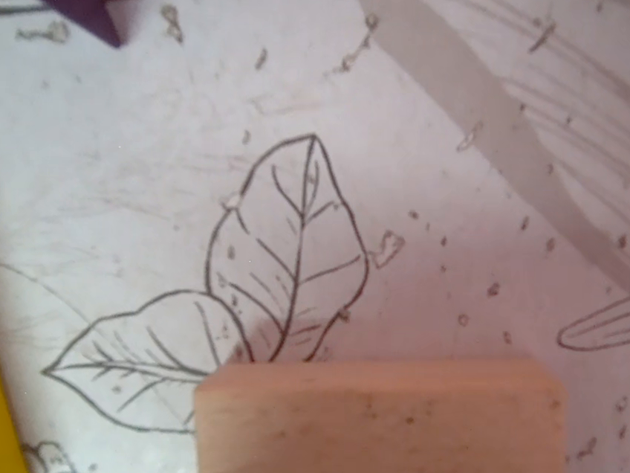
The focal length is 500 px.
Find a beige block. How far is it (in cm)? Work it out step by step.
Position in the image: (359, 463)
Edges: (199, 463), (563, 461)
Apparent size = √((563 − 199)² + (463 − 461)²) = 364 px
Physical size ≈ 5.9 cm
Depth = focal length × physical size / apparent size = 500 × 5.9 / 364 = 8.1 cm
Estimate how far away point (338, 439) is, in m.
0.080
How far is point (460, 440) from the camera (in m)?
0.080
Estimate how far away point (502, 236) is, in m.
0.091
